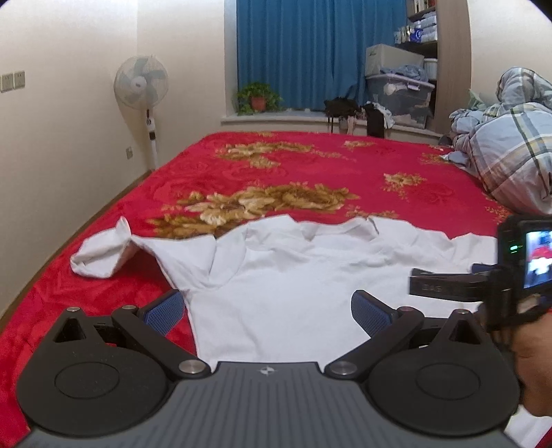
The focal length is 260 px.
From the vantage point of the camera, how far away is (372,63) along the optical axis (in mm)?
2015

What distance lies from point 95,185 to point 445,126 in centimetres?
292.9

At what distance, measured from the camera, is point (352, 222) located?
503 mm

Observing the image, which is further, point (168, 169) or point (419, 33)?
point (419, 33)

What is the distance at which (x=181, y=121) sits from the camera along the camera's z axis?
77.28 inches

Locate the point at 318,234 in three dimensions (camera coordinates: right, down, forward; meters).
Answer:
(0.096, 0.009, 0.499)

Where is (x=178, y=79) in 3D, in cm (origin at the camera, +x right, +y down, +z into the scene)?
(-76.4, -126.4, 178.9)

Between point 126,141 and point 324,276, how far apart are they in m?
2.060

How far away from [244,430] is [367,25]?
3.114 metres

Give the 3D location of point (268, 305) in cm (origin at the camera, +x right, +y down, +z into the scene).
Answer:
(-0.2, 10.2, 33.9)

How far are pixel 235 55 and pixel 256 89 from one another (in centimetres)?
48.5

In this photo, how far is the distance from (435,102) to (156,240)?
2520mm

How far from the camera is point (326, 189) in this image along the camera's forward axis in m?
0.734

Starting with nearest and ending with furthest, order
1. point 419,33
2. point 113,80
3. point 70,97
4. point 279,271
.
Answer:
1. point 279,271
2. point 70,97
3. point 113,80
4. point 419,33

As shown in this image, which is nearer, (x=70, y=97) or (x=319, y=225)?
(x=319, y=225)

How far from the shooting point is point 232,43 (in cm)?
195.6

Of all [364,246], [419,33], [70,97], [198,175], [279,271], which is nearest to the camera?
[279,271]

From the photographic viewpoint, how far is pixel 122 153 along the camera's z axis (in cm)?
178.6

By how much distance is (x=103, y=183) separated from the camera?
1.574 metres

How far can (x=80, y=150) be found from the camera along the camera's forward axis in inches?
50.76

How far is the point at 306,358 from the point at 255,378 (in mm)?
244

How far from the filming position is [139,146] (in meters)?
1.965

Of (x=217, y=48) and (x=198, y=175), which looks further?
(x=217, y=48)
